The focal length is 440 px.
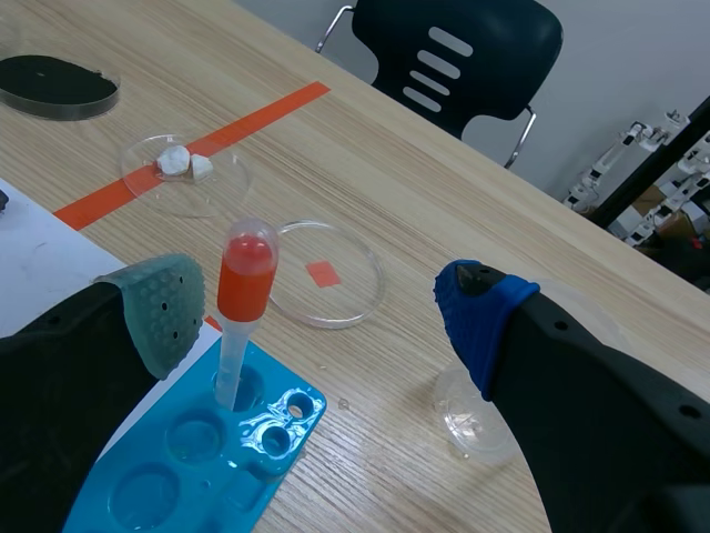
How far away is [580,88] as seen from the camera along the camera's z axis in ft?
4.625

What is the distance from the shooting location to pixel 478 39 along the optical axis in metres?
0.927

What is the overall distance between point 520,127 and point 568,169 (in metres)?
0.317

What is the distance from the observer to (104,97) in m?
0.340

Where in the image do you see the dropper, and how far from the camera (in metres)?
(245, 281), 0.097 metres

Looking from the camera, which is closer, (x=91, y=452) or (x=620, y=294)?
(x=91, y=452)

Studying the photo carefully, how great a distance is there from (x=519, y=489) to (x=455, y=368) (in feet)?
0.259

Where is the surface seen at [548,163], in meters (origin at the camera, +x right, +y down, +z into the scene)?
(0.709, -0.382, 1.641)

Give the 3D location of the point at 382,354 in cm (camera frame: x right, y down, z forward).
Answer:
(1.3, 5.9, 28.3)

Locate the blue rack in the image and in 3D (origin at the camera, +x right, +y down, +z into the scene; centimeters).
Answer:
[168, 472], at (-6.2, 6.6, 13.7)

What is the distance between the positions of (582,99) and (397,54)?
78.2 centimetres

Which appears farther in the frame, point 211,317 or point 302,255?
point 302,255

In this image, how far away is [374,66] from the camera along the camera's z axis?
1.164 metres

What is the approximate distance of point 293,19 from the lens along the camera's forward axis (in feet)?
3.598

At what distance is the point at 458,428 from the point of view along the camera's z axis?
0.255 meters

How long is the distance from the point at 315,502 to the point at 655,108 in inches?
67.96

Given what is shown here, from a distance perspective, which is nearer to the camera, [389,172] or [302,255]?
[302,255]

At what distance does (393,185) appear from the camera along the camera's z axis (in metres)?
0.408

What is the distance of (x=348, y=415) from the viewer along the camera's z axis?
24.8cm
